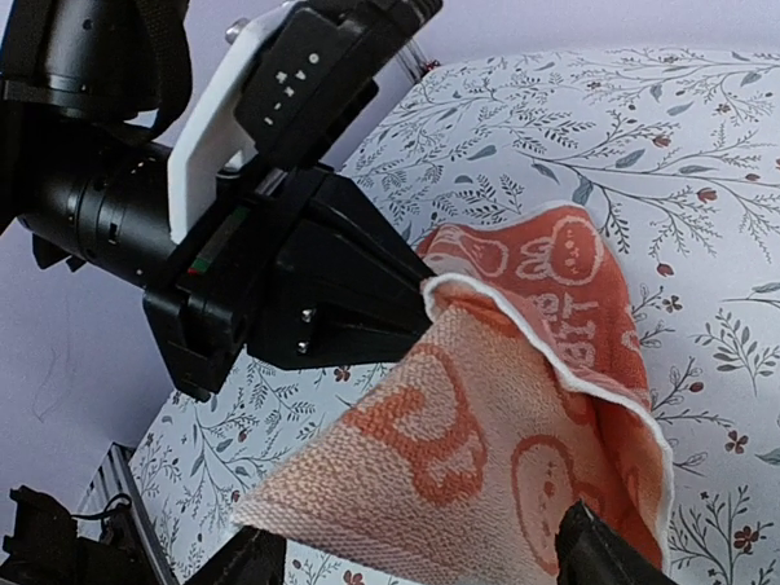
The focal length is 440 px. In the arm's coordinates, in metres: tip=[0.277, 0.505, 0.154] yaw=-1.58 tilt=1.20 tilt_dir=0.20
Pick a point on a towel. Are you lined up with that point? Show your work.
Towel: pixel (512, 416)
Spot straight below the gripper: (421, 532)
Offset right in the picture ~ 0.020 m
Offset up in the picture ~ 0.034 m
Picture right, in the arm's axes = (cos(yaw), sin(yaw)) = (cos(-1.58), sin(-1.58)) = (-0.009, -1.000)
Picture up, in the arm's axes = (-sin(yaw), cos(yaw)) = (1.000, -0.009)
Move = offset right * picture right + offset up * picture up = 0.020 * (-0.009, -1.000) + 0.034 * (1.000, -0.009) = (0.034, -0.020) m
Target = tip + move = (0.277, 0.505) + (0.034, -0.020) = (0.311, 0.485) m
Length of the move = sqrt(0.034**2 + (-0.020)**2) = 0.039 m
Lined up (within 0.02 m)? 0.039 >= 0.02, so no
